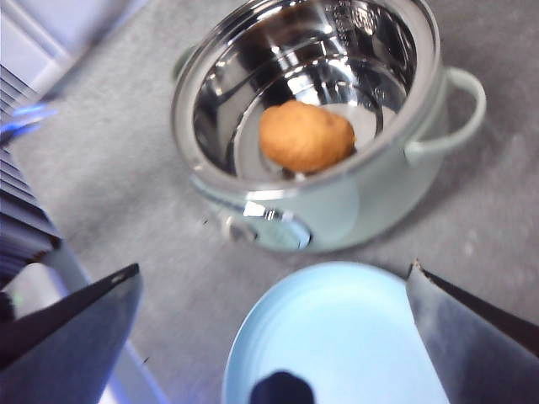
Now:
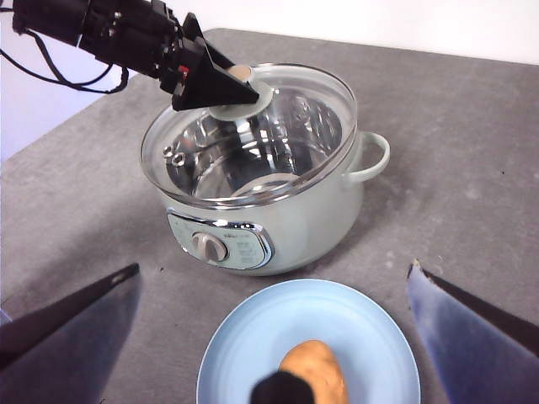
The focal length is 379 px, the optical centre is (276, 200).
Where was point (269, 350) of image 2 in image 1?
[306, 338]
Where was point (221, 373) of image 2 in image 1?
[253, 355]
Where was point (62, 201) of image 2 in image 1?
[117, 131]
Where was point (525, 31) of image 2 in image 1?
out of view
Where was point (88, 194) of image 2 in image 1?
[139, 123]
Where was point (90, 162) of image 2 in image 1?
[142, 83]
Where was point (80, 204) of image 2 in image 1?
[133, 135]
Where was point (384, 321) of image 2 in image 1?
hidden
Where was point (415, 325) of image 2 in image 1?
on the gripper
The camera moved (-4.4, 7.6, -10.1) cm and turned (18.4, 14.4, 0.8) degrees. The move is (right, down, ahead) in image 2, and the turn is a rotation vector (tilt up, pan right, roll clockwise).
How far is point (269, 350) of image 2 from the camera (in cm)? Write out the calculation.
In image 1: (306, 338)
Lens distortion: small
Corrected for the turn = (306, 338) rotated by (-18.4, -14.4, -0.8) degrees = (209, 504)
Disparity in y = 504 - 350 = 154 px
Pixels from centre = 504 - 200 = 304 px
Depth = (focal length · move down - pixels from centre · move ahead) / disparity = (379 · 7.6 - 304 · (-10.1)) / 154 = (2880.4 - (-3070.4)) / 154 = 5950.8 / 154 = 38.6 cm
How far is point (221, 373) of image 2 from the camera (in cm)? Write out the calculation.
In image 1: (253, 355)
Lens distortion: small
Corrected for the turn = (253, 355) rotated by (-18.4, -14.4, -0.8) degrees = (140, 542)
Disparity in y = 542 - 373 = 169 px
Pixels from centre = 542 - 200 = 342 px
Depth = (focal length · move down - pixels from centre · move ahead) / disparity = (379 · 7.6 - 342 · (-10.1)) / 169 = (2880.4 - (-3454.2)) / 169 = 6334.6 / 169 = 37.5 cm
